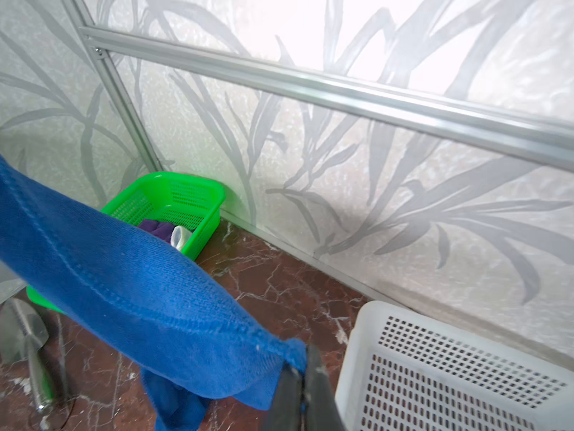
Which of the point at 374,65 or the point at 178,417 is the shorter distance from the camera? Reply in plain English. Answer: Depth-wise, of the point at 374,65 and the point at 178,417, the nearer is the point at 374,65.
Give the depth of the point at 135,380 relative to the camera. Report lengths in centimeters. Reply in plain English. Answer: The depth of the point at 135,380 is 45.2 centimeters.
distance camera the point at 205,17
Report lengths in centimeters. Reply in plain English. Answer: From the viewpoint of this photo, the point at 205,17 is 40.1 centimeters away.
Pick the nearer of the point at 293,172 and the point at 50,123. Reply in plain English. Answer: Comparing the point at 293,172 with the point at 50,123, the nearer to the camera is the point at 293,172.
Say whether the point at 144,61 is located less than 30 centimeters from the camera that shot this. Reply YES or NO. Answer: NO
